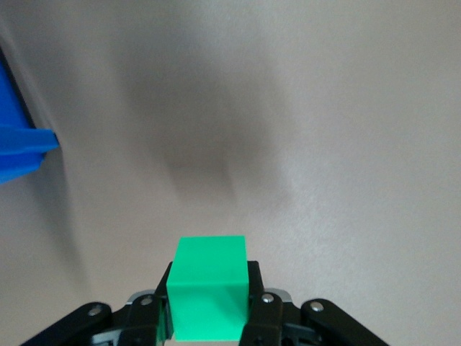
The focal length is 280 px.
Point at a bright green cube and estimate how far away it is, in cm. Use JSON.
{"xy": [207, 284], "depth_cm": 11.2}
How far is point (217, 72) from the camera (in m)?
0.235
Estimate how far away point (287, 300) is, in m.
0.135
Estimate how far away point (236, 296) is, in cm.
11.3
